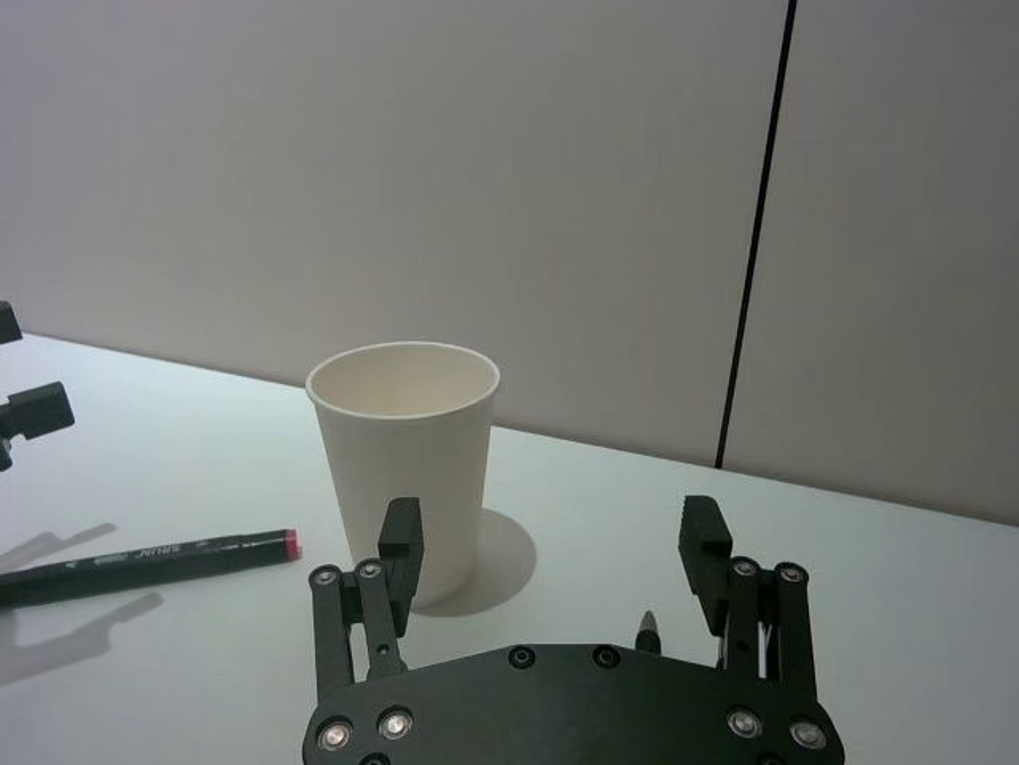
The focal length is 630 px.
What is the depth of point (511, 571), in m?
0.337
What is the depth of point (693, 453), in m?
0.447
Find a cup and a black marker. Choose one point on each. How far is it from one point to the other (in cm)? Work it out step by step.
Cup: pixel (419, 447), depth ≈ 26.1 cm
Black marker: pixel (150, 566), depth ≈ 31.6 cm
Gap in the image plane ≈ 16.1 cm
Depth gap = 31.6 - 26.1 = 5.5 cm
Distance = √(gap in the image plane² + depth gap²) = √(16.1² + 5.5²) = 17.0 cm
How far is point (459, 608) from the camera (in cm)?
31.1
